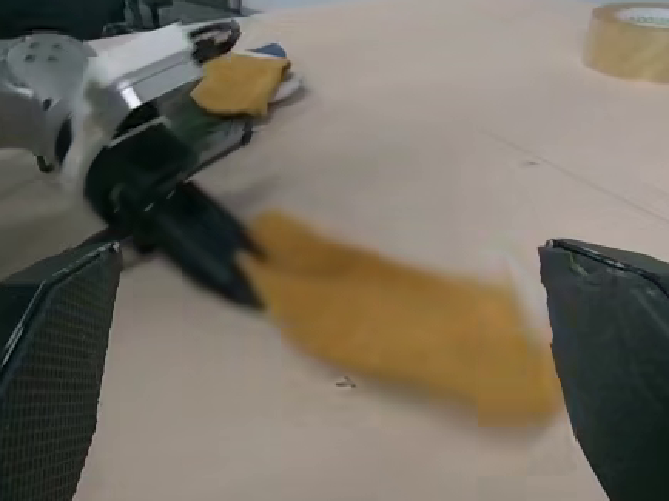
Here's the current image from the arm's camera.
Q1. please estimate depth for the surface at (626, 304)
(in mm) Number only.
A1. 80

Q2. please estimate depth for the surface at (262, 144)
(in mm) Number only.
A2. 424

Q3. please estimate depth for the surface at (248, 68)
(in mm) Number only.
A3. 474

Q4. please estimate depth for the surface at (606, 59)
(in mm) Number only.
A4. 540

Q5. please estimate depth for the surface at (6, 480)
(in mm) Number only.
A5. 61

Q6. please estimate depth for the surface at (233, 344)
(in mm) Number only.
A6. 250

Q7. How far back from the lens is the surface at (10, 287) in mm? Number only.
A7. 73

